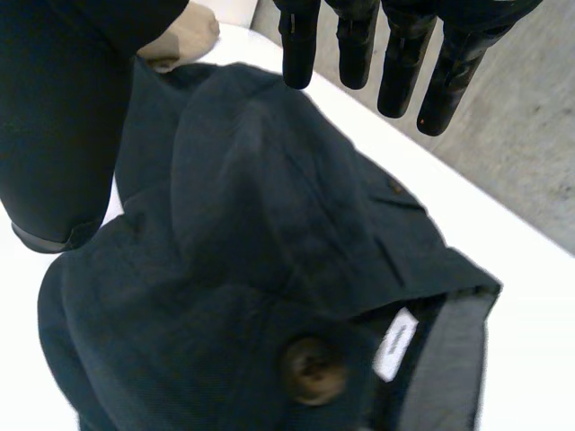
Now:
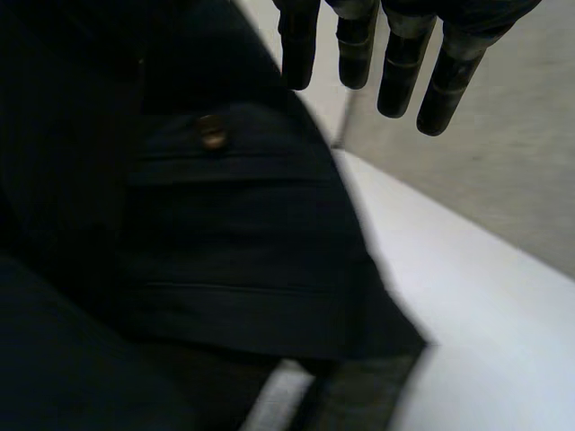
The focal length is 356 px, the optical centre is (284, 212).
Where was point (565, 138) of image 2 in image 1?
[440, 40]
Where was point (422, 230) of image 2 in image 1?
[329, 111]
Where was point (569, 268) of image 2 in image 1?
[427, 142]
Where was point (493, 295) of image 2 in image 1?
[378, 159]
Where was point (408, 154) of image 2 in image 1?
[318, 42]
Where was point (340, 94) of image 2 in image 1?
out of view
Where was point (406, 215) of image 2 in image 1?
[316, 98]
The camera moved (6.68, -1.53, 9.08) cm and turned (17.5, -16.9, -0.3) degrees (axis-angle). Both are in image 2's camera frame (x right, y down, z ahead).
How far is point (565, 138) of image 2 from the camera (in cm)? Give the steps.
In image 1: (440, 40)
Lens distortion: small
Without the rotation = (440, 40) rotated by (-17.5, 16.9, 0.3) degrees = (563, 143)
Parallax in y = 143 - 138 = 5 px, too small to triangulate
Depth ≈ 49.0 cm
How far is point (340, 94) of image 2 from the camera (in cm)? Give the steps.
In image 1: out of view, so can't triangulate
Depth ≈ 84.6 cm
